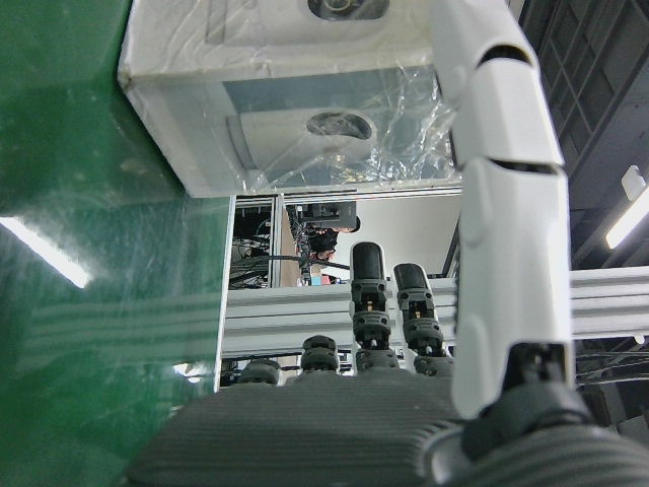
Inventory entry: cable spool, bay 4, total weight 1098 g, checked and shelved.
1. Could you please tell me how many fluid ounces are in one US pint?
There are 16 US fluid ounces in one US pint.
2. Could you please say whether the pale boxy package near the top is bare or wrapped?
Wrapped in clear plastic
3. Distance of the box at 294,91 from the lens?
Approximately 18.7 cm.
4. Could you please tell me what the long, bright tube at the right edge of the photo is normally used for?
Lighting the room
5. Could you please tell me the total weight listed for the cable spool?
The listed total weight of the cable spool is 1098 g.
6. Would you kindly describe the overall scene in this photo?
A robotic hand with white and dark finger segments reaches into view in what looks like a workshop, seen at a sideways angle. A pale, boxy package sits near the top, beside a shiny green floor. Metal framing, cables and part of a person can be seen in the background.
